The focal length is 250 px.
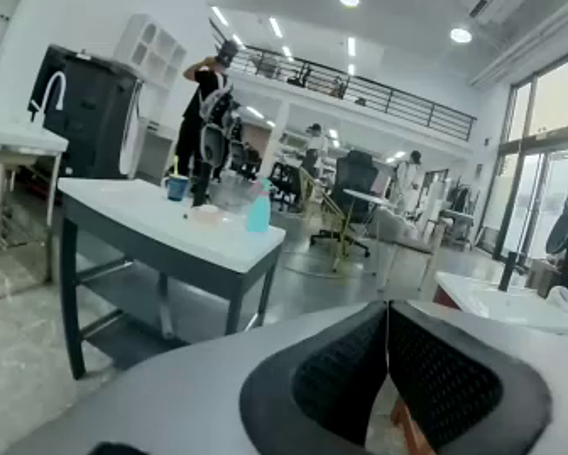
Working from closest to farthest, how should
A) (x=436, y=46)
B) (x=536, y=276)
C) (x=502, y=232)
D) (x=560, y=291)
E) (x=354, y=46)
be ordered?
(x=560, y=291) < (x=536, y=276) < (x=502, y=232) < (x=436, y=46) < (x=354, y=46)

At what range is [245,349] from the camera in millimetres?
85

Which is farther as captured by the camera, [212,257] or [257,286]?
[257,286]

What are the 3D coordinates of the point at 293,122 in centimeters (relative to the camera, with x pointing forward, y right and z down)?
(597.9, 12.2, -250.9)

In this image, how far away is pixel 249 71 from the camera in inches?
240.11

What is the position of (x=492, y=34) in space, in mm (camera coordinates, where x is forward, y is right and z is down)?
(3204, 4215, -4191)

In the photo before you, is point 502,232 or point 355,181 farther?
point 502,232

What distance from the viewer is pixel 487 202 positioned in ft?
14.37

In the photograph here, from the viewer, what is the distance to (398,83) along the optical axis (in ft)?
16.90

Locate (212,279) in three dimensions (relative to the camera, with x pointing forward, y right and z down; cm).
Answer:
(67.2, -17.8, 12.9)

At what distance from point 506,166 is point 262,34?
6898 mm

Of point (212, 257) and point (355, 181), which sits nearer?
point (212, 257)

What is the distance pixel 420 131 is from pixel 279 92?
11.775ft

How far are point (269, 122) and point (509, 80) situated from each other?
6.09 meters

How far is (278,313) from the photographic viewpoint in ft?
4.50

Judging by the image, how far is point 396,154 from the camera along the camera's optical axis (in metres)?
5.49

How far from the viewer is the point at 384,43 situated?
4.70 meters

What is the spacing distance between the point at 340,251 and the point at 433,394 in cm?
227.8

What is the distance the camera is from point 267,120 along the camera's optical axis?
19.725ft

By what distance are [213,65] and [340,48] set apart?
4331 millimetres

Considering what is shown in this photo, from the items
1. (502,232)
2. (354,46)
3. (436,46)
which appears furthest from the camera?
(354,46)

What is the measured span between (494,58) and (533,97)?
152.1 cm

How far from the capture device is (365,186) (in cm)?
276.4
